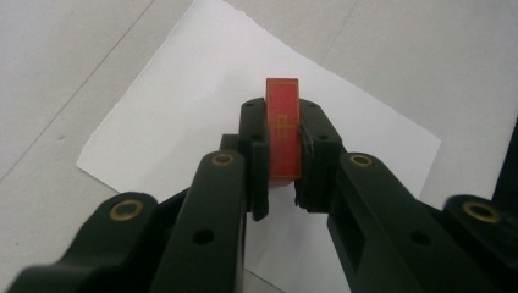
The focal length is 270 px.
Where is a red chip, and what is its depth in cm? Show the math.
Location: (282, 116)
Edge pixels: (281, 78), (285, 178)
Apparent size = sqrt((285 - 281)^2 + (178 - 78)^2) = 100 px
True size ≈ 3.9 cm
Distance from the camera = focal length * true size / apparent size = 270 * 3.9 / 100 = 10.5 cm
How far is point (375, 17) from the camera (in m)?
0.149
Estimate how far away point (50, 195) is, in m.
0.112
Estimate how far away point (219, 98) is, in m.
0.128
